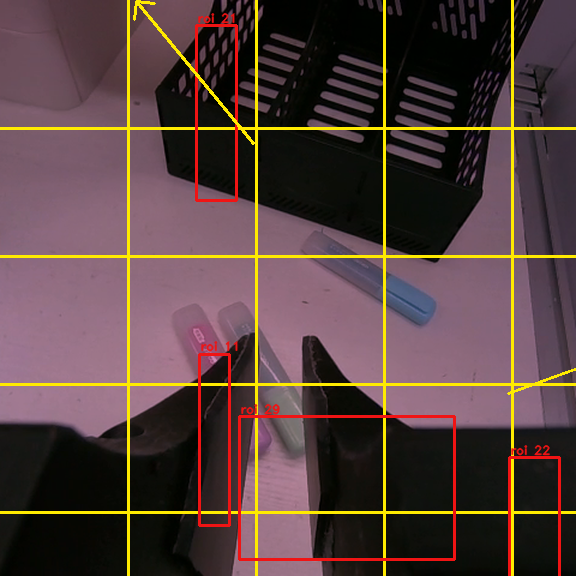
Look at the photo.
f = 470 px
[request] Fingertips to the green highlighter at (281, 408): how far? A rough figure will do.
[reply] The separation between the fingertips and the green highlighter at (281, 408) measures 176 millimeters.
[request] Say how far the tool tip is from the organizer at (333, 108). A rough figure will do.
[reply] The distance separating the organizer at (333, 108) from the fingertips is 398 millimeters.
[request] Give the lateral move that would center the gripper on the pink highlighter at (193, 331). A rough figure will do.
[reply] The left-right offset of the pink highlighter at (193, 331) with respect to the end effector is 70 millimeters left.
